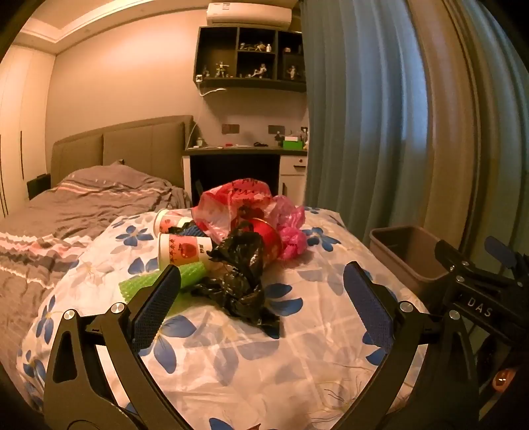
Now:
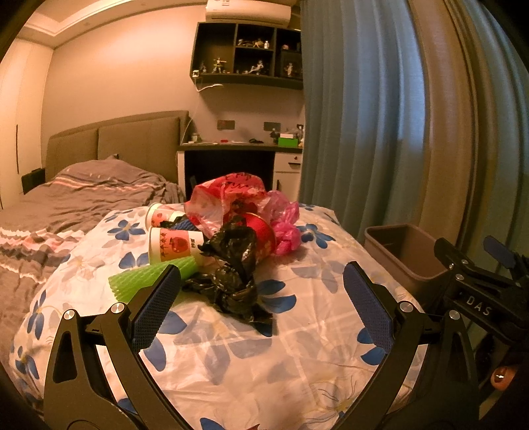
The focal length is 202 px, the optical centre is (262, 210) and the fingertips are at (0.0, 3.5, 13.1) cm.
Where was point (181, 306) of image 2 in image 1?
[190, 310]
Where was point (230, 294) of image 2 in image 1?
[238, 299]
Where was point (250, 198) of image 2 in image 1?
[256, 204]
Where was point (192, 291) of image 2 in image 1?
[201, 296]
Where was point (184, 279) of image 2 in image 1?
[193, 284]
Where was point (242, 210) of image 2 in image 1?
[249, 216]
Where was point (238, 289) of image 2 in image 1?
[246, 294]
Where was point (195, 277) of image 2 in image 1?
[203, 282]
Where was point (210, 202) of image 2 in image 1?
[217, 209]
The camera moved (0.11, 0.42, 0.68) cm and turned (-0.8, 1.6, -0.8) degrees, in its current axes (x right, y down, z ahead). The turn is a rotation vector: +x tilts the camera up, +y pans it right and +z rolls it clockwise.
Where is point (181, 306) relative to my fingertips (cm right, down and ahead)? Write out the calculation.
In image 1: (190, 310)
Lens distortion: too large to triangulate
Depth by eye ≈ 22.5 cm
Right of the camera ≈ -10.5 cm
Down from the camera ≈ 12.4 cm
From the fingertips = (right, down, depth) − fingertips = (-10.5, 12.4, 22.5) − (0.0, 3.5, 13.1) = (-10.5, 8.9, 9.4) cm
Between the fingers? no
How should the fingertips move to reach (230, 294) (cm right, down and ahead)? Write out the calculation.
In image 1: (238, 299)
Lens distortion: small
Corrected for the turn = (238, 299) rotated by (0.8, -1.6, 0.8) degrees = (231, 296)
Parallax in y = 296 − 294 = 2 px, too small to triangulate
Depth by eye ≈ 22.8 cm
Right of the camera ≈ -3.9 cm
Down from the camera ≈ 10.2 cm
From the fingertips = (right, down, depth) − fingertips = (-3.9, 10.2, 22.8) − (0.0, 3.5, 13.1) = (-3.9, 6.7, 9.7) cm
Between the fingers? no
